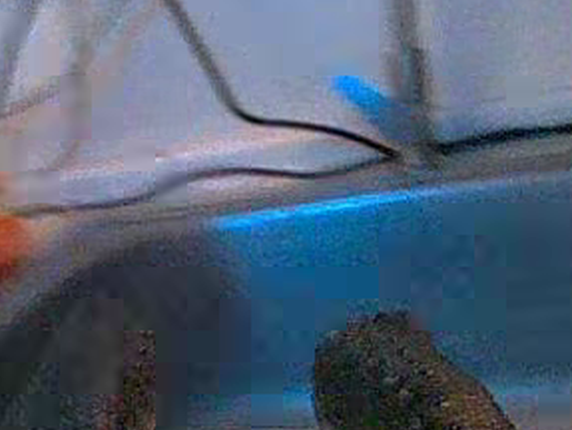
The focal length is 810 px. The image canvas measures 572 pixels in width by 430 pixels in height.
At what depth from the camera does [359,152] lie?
24.95 inches

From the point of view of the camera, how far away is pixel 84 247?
55.5cm

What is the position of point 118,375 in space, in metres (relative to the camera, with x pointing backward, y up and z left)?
(-0.083, -0.017, 0.018)

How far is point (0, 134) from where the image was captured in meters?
0.68

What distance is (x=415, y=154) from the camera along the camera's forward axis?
1.931ft

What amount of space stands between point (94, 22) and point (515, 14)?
12.45 inches

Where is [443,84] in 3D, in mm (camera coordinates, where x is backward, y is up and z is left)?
(-644, 99, -118)

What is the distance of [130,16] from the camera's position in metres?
0.64

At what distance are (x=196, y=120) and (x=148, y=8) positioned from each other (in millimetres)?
95

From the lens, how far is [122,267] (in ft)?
1.79

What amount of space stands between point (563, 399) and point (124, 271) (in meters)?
0.31

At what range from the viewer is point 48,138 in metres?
0.68

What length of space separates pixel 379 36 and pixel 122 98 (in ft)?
0.69

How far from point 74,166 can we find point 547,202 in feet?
1.25

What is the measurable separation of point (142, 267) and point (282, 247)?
10.1 cm

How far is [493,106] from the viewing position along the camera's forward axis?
0.64 metres

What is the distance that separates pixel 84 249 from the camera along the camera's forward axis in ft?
1.80

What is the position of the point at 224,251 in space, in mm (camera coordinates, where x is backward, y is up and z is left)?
(-577, -27, 46)
